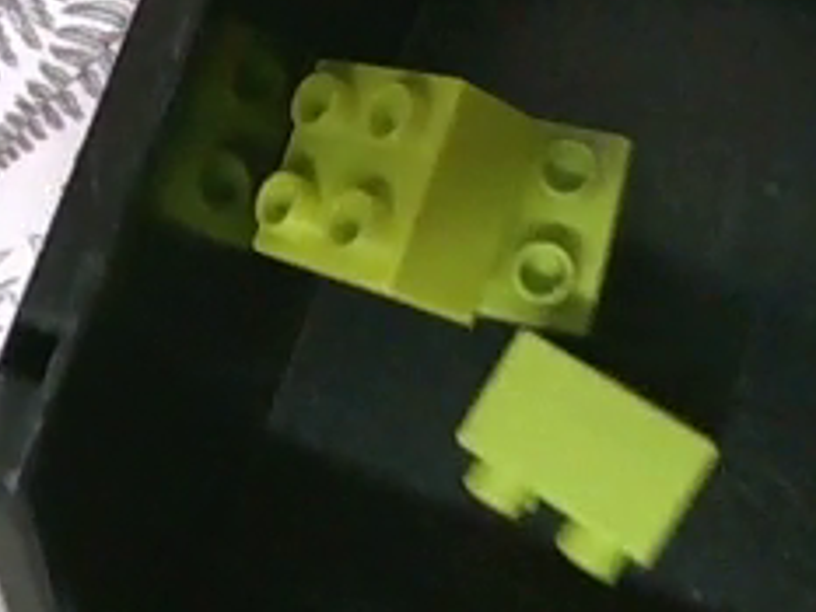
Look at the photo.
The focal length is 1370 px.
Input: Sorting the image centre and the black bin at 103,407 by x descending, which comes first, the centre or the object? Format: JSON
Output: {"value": "the centre"}
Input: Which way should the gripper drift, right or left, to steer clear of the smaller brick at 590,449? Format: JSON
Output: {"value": "left"}
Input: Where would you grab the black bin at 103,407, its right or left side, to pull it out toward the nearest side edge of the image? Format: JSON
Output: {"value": "left"}
